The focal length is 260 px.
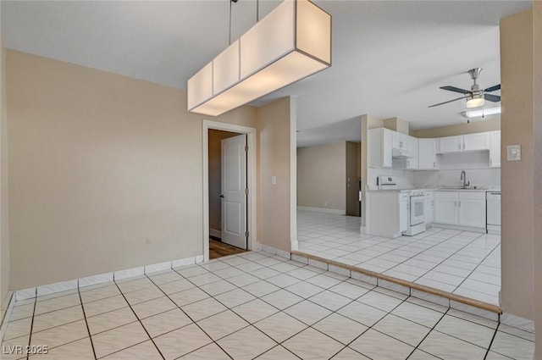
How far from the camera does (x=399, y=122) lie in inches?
220

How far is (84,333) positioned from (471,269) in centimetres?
402

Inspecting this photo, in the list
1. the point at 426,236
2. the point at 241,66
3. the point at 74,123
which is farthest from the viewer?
the point at 426,236

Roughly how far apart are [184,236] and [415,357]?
9.70 ft

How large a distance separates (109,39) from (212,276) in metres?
2.77

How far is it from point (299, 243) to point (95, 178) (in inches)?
122

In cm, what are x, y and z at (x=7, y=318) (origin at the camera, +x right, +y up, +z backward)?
(-225, -118, -219)

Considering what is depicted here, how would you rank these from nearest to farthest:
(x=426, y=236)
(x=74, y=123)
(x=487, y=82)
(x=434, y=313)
(x=434, y=313) < (x=74, y=123) < (x=487, y=82) < (x=426, y=236)

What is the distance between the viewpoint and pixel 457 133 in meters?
6.14

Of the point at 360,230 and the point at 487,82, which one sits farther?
the point at 360,230

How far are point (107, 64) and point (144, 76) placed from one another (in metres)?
0.42

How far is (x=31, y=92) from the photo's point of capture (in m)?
2.64

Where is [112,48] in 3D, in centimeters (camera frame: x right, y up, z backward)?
(-160, 132, -258)

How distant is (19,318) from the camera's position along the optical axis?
87.4 inches

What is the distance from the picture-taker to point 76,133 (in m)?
2.88

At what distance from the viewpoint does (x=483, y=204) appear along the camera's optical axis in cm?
517

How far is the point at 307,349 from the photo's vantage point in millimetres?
1810

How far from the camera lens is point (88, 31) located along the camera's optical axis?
2295mm

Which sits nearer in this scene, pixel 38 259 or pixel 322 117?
pixel 38 259

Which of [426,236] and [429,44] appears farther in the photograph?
[426,236]

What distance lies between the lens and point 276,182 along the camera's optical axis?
4.14 metres

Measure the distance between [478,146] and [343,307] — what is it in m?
5.38

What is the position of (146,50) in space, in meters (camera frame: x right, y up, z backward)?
(-1.27, 1.33, -2.63)
